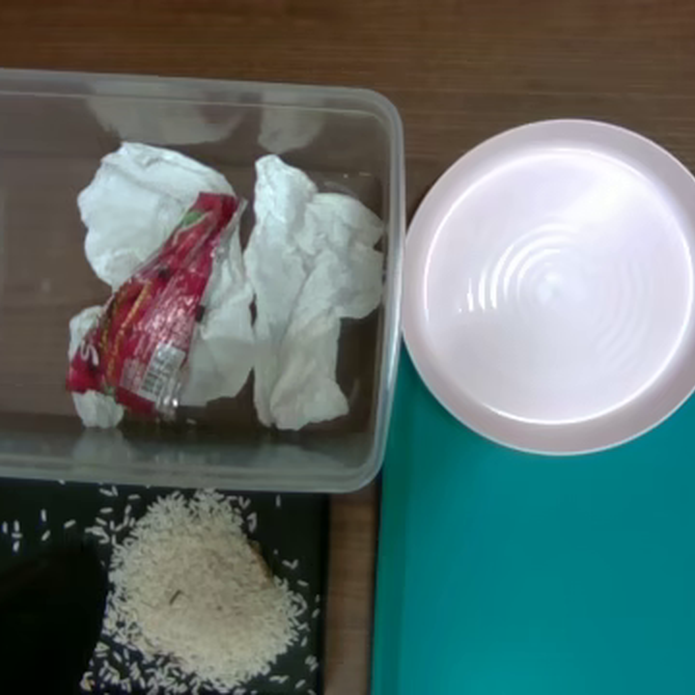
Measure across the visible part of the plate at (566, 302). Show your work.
Real span ≈ 18.8 cm
Edge pixels: (566, 120), (566, 452)
Span in pixels = 452 − 120 = 332 px
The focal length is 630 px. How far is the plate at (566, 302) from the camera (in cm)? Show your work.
Depth = focal length × real span / span in pixels = 630 × 18.8 / 332 = 35.7 cm
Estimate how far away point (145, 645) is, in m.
0.381
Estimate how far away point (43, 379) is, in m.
0.387
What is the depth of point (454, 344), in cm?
36.9
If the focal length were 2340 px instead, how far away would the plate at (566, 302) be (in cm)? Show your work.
Depth = focal length × real span / span in pixels = 2340 × 18.8 / 332 = 132.5 cm
